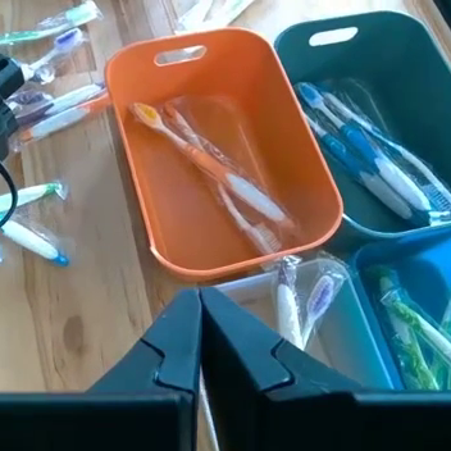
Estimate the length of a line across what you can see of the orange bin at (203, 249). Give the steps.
Actual size ≈ 15.4 cm
Edge pixels: (132, 173), (306, 126)
Apparent size = sqrt((306 - 132)^2 + (173 - 126)^2) = 180 px
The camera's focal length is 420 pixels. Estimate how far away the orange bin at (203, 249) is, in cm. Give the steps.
Distance = focal length * actual size / apparent size = 420 * 15.4 / 180 = 35.9 cm
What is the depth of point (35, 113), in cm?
39.9
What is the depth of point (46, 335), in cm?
33.9
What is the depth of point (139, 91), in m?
0.38
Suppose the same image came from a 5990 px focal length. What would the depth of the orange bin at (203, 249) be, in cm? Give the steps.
Distance = focal length * actual size / apparent size = 5990 * 15.4 / 180 = 512.5 cm
